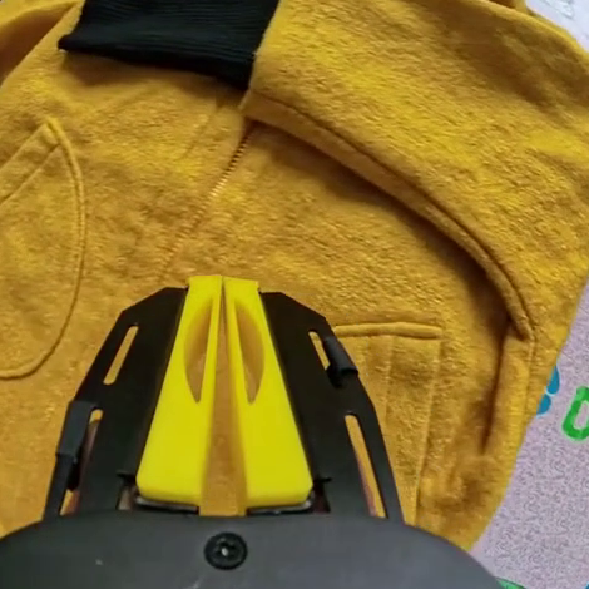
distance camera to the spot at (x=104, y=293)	25 cm
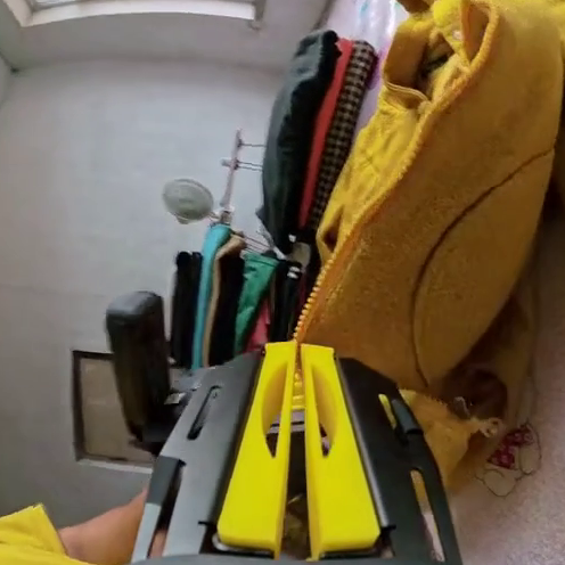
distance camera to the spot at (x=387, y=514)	5 cm
